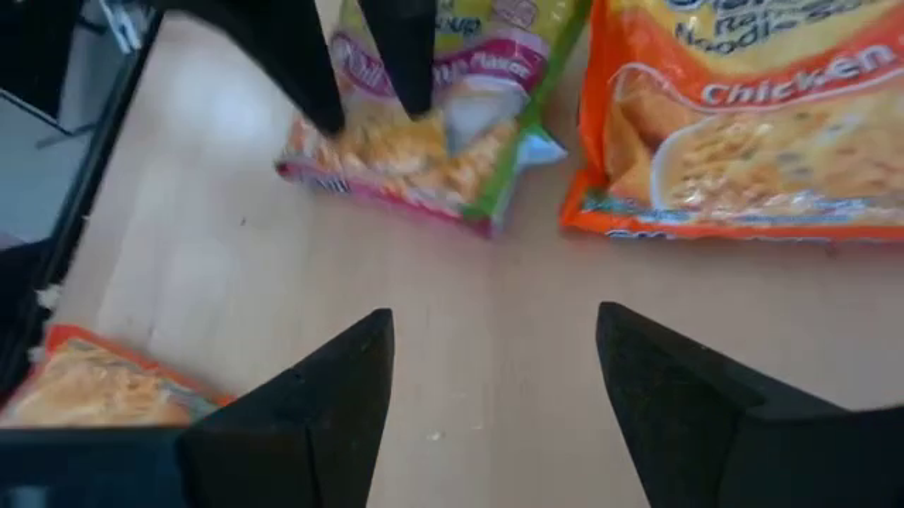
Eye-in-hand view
Is the pointing axis of your fingers within 0.034 m of the green-pink packet at (359, 141)? Write 1 for yes and 0 for no.
0
how to center the jaws on the orange chicken packet at (747, 127)? left or right, up or down, how much
Reply in plain English.
About 0.077 m to the right and 0.043 m up.
Tool tip moves 0.03 m along its heading. Still short of the orange chicken packet at (747, 127) afterwards? Write 1 for yes and 0 for no.
1
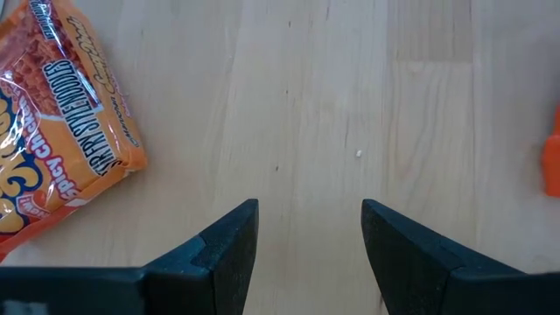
how to center the jaws on the orange packet at (60, 114)? left or right, up or down, how much
Reply in plain English.
About 0.131 m to the left and 0.027 m up.
Tool tip moves 0.024 m along its heading. Still short of the orange packet at (60, 114) afterwards? Write 1 for yes and 0 for no.
1
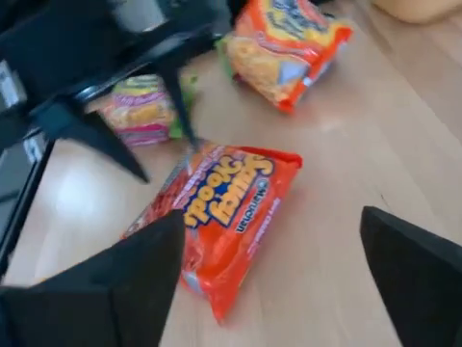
Tool tip moves 0.3 m along its heading. Still short of the red packet at (223, 212) afterwards? Write 1 for yes and 0 for no.
0
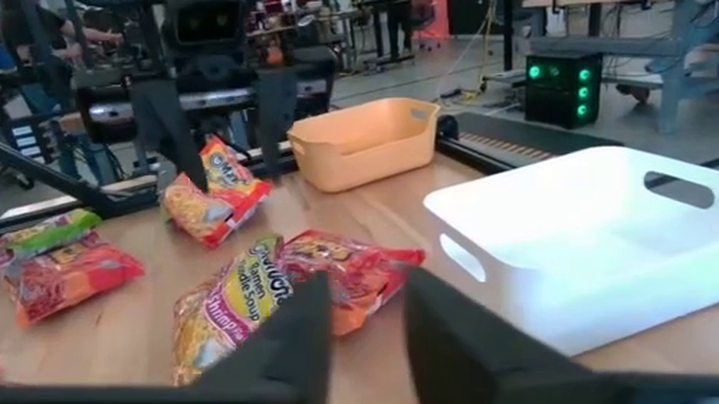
Tool tip moves 0.12 m along its heading. Still short of the white bin at (604, 240) afterwards? Write 1 for yes and 0 for no.
1
